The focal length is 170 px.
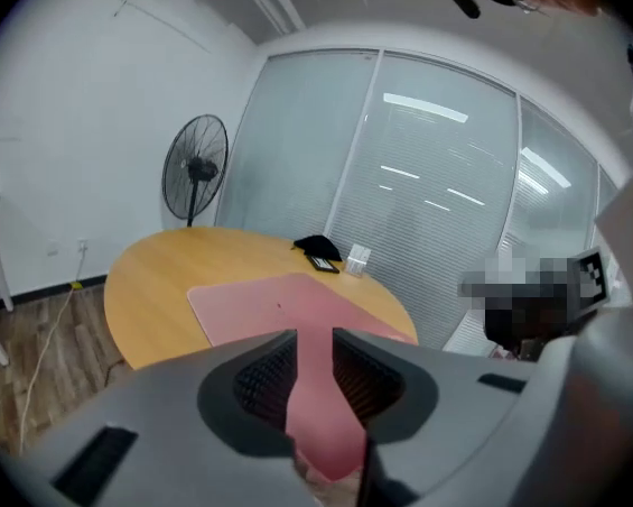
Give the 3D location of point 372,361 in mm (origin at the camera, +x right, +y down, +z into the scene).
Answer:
(23, 45, 62)

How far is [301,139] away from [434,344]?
169.0 centimetres

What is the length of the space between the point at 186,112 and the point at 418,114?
1.657 m

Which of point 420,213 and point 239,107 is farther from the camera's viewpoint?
point 239,107

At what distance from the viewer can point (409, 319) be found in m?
0.511

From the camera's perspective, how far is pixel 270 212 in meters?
1.195

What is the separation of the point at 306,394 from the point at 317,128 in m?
1.326

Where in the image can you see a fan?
(196, 171)

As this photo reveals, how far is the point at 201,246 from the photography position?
51.4 cm

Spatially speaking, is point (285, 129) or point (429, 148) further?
point (285, 129)

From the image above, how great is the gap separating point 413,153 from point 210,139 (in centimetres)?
135.0

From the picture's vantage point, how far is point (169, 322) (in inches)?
8.12

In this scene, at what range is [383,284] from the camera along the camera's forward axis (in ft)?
3.337

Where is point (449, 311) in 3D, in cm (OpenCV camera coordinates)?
(84.8, 37.0, 88.9)

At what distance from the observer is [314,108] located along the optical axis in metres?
0.982

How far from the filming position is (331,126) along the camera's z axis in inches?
38.29

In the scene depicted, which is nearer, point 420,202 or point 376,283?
point 376,283

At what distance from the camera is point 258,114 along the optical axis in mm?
1116
